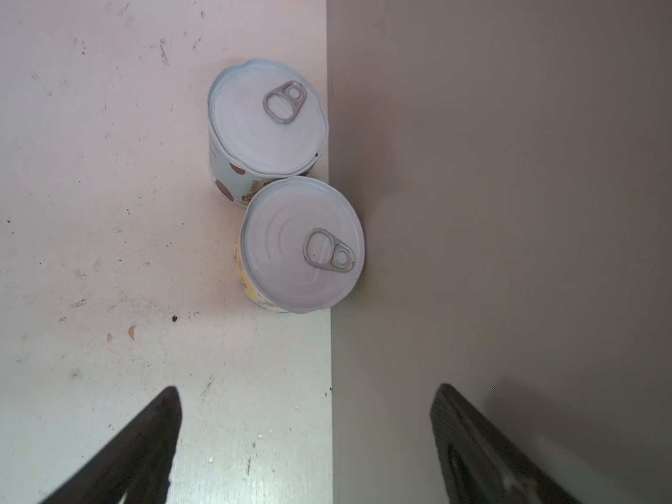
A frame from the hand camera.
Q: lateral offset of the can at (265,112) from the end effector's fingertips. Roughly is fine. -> The TCP must translate sideways to align with the can at (265,112), by 2 cm to the left.
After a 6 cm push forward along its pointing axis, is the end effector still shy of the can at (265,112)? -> yes
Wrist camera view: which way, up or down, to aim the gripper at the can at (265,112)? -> Per the wrist feed, pointing the jaws at the can at (265,112) needs a move up.
